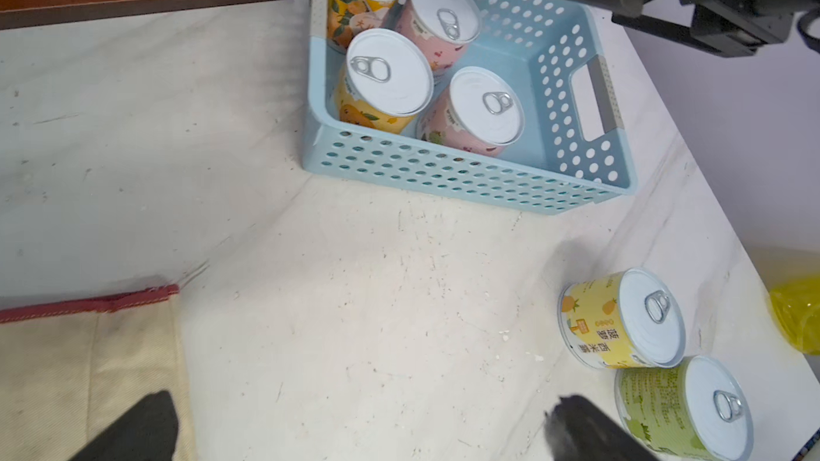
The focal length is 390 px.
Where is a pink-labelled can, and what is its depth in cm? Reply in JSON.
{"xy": [473, 121], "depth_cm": 32.5}
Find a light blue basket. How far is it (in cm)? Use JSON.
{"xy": [515, 179], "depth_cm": 32.4}
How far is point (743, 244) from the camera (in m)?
0.563
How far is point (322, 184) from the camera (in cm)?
32.5
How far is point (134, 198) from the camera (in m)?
0.269
